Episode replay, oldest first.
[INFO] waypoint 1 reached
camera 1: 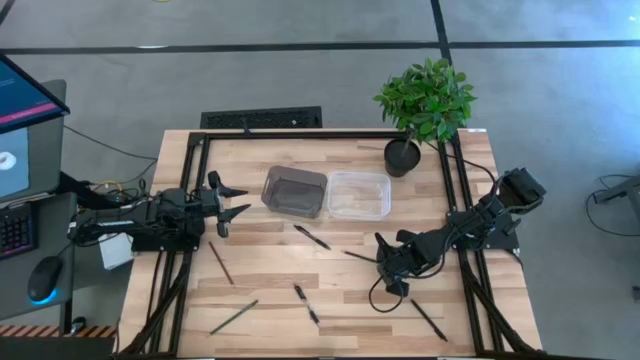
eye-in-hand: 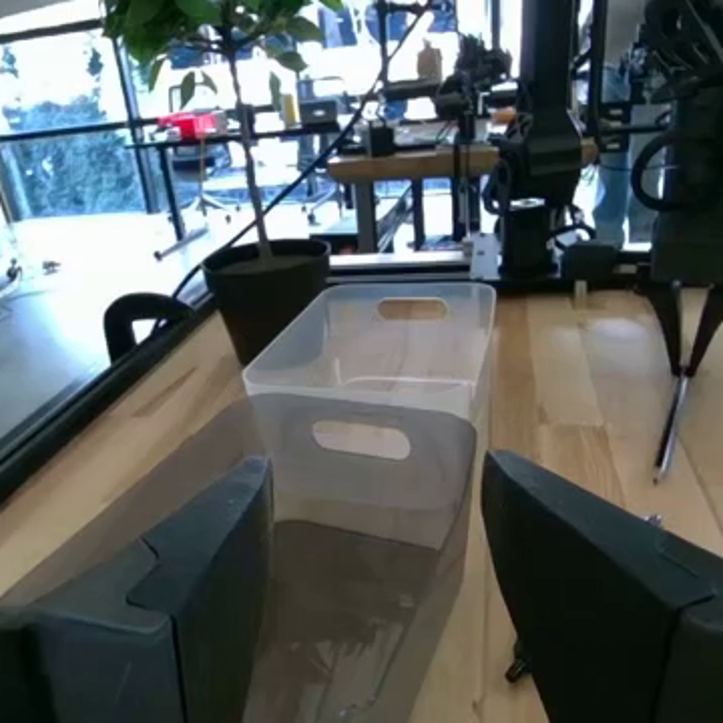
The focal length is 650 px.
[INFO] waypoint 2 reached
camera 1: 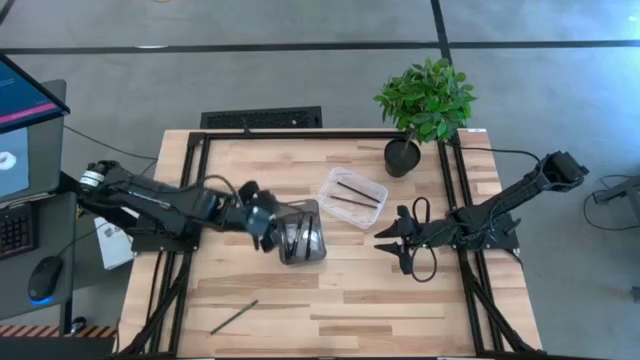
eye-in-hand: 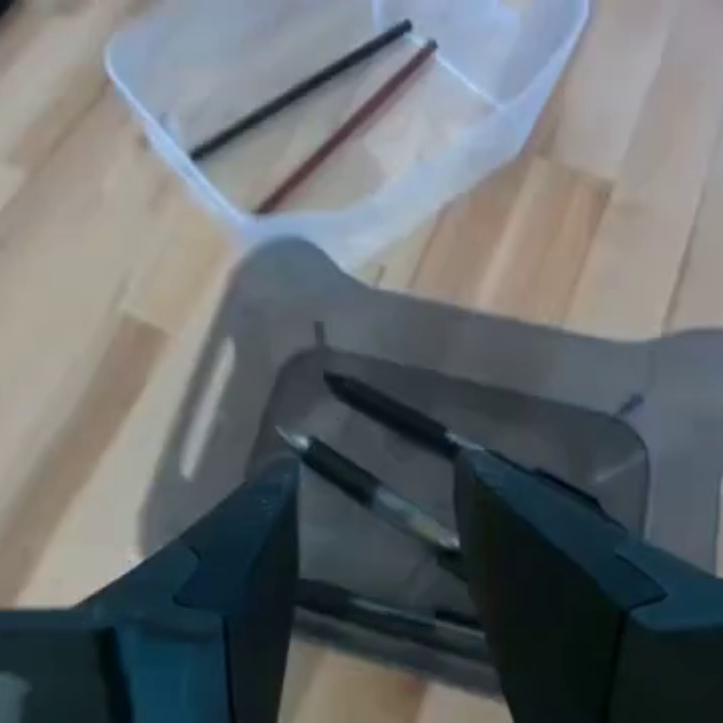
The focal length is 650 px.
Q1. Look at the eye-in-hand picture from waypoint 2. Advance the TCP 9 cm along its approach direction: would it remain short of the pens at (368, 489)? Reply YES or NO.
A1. YES

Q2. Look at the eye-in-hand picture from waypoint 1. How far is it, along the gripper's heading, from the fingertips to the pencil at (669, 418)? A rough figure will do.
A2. around 31 cm

